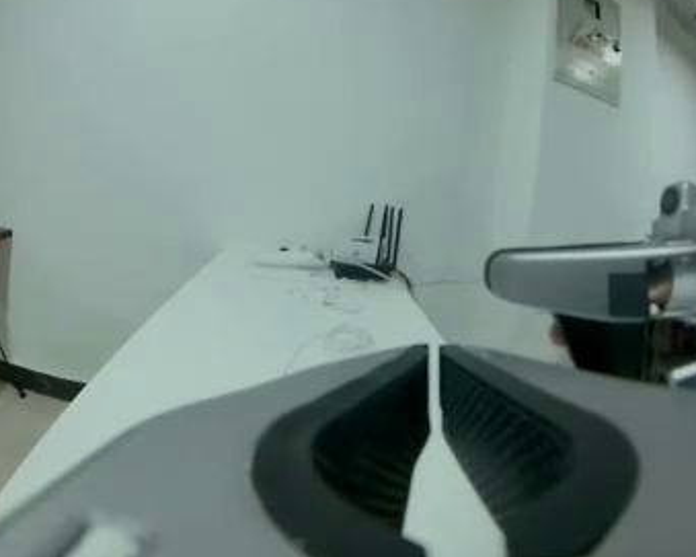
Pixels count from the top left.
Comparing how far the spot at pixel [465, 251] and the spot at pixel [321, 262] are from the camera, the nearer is the spot at pixel [321, 262].
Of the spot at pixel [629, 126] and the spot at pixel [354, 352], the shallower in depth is the spot at pixel [354, 352].
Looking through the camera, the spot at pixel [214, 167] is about 99.5 cm away.
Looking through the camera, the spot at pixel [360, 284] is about 91.2 cm away.
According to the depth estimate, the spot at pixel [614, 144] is 94.6 cm from the camera.
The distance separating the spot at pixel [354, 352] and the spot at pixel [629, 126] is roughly 153.4 cm.
